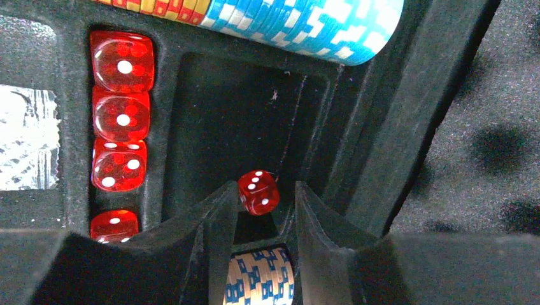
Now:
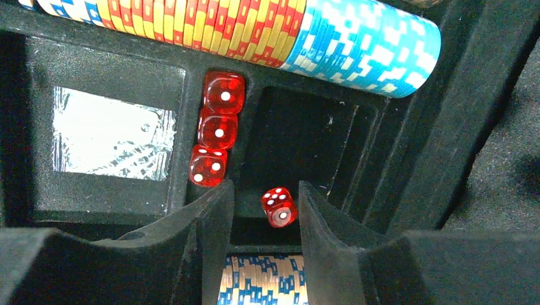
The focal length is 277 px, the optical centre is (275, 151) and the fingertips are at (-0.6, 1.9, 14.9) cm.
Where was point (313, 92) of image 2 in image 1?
[250, 60]
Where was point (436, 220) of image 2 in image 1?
[393, 202]
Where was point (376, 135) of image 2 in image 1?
[328, 111]
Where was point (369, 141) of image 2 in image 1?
[320, 118]
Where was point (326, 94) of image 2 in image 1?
[267, 63]
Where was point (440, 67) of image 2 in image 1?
[402, 27]
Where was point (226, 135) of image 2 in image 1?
[136, 122]
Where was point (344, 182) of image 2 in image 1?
[294, 168]
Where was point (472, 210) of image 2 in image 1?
[432, 190]
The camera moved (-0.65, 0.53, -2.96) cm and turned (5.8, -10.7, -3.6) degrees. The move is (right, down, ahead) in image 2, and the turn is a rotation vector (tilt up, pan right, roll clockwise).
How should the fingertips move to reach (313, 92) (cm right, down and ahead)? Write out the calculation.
Same point in image 1: (250, 60)
Lens distortion: small
Without the rotation = (250, 60) rotated by (-5.8, 10.7, 3.6) degrees = (307, 90)
Shift in x = 307 - 313 = -6 px, too small to triangulate
Estimated depth ≈ 14.0 cm
Right of the camera = (x - centre x) × depth / focal length = (313 - 275) × 14.0 / 277 = 1.9 cm
Down from the camera = (y - centre y) × depth / focal length = (92 - 151) × 14.0 / 277 = -3.0 cm
Offset = (right, down, depth) - fingertips = (1.9, -3.0, 14.0) - (-0.6, 1.9, 14.9) = (2.5, -4.9, -0.9) cm
Between the fingers? no
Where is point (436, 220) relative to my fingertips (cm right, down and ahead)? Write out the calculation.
Same point in image 1: (393, 202)
Lens distortion: small
Without the rotation = (393, 202) rotated by (-5.8, 10.7, 3.6) degrees = (460, 249)
Shift in y = 249 - 220 = 29 px
Pixels from centre = 249 - 151 = 98 px
Depth = (focal length × move down - pixels from centre × move ahead) / shift = (277 × 0.53 - 98 × (-2.96)) / 29 = (146.81 - (-290.08)) / 29 = 436.89 / 29 = 15.1 cm
Right of the camera = (x - centre x) × depth / focal length = (436 - 275) × 15.1 / 277 = 8.8 cm
Down from the camera = (y - centre y) × depth / focal length = (220 - 151) × 15.1 / 277 = 3.8 cm
Offset = (right, down, depth) - fingertips = (8.8, 3.8, 15.1) - (-0.6, 1.9, 14.9) = (9.4, 1.9, 0.2) cm
Between the fingers? no
